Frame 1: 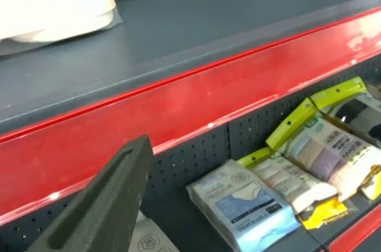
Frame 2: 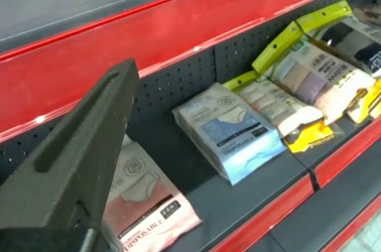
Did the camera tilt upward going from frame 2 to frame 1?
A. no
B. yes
B. yes
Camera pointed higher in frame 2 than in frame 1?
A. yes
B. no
B. no
